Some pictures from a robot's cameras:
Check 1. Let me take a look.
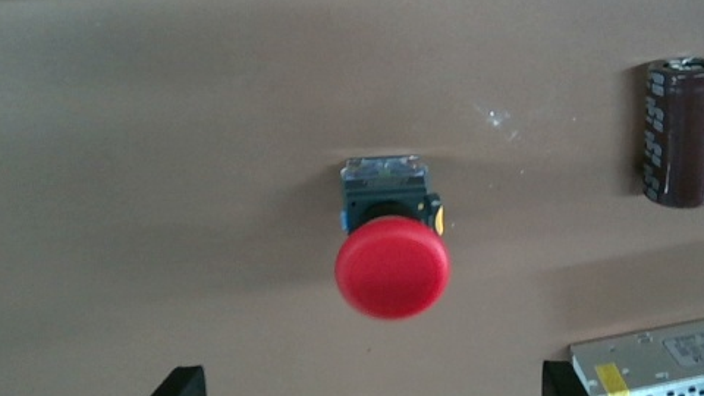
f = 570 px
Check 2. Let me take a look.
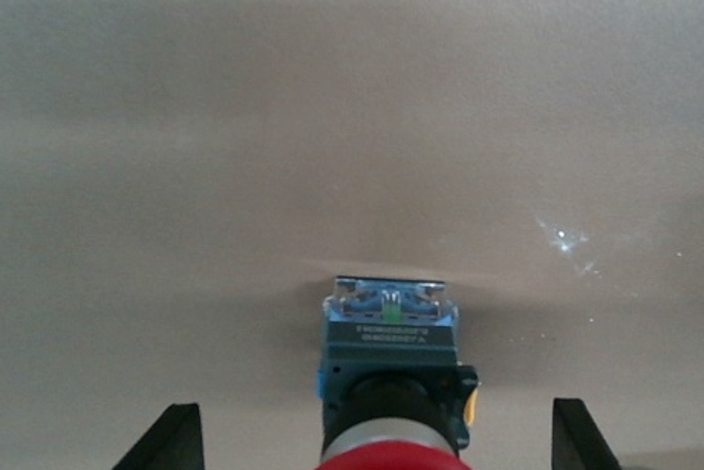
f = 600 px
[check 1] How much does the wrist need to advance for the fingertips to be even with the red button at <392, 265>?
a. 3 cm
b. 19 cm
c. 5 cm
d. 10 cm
a
